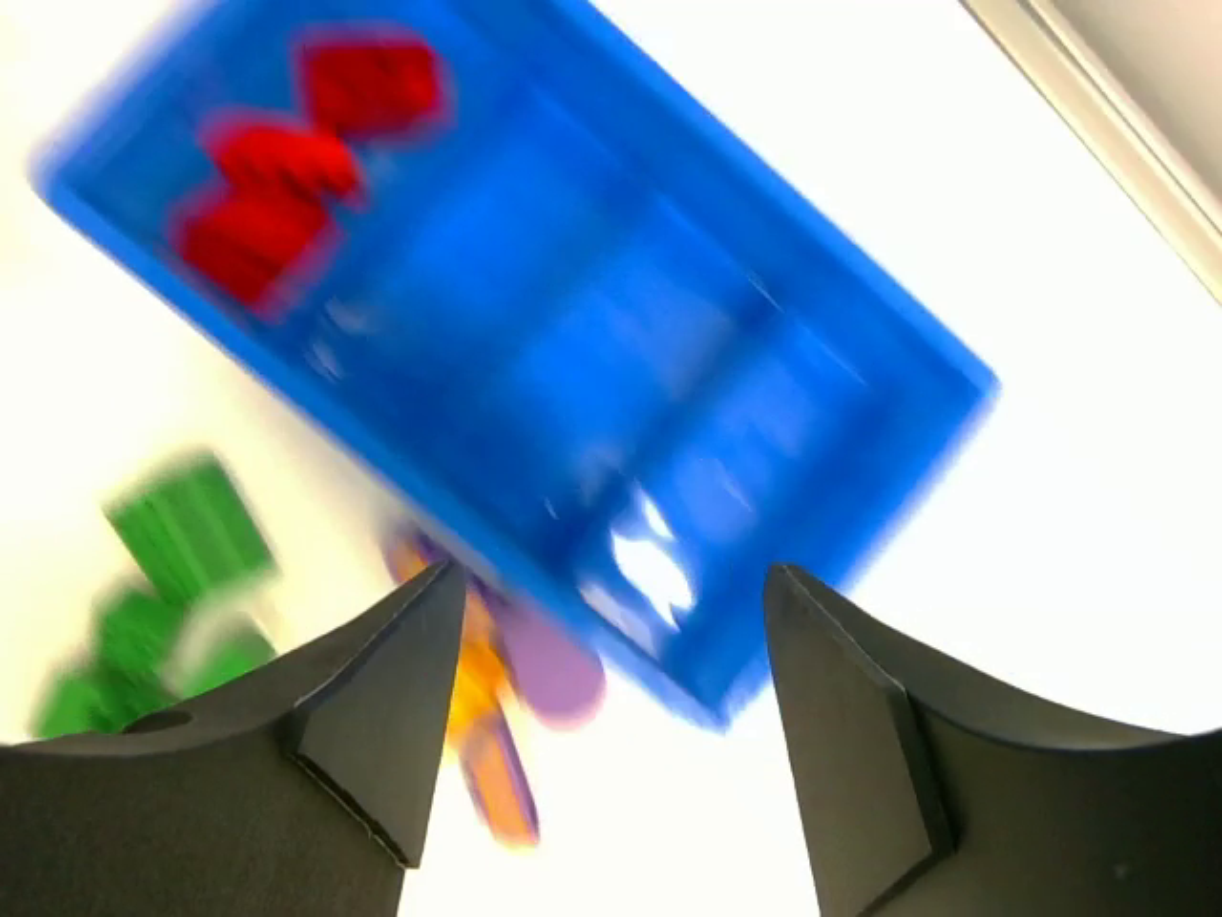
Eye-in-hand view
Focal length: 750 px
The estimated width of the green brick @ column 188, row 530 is five centimetres.
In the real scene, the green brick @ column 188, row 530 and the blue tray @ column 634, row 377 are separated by twenty-two centimetres, point to point.
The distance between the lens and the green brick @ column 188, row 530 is thirty-four centimetres.
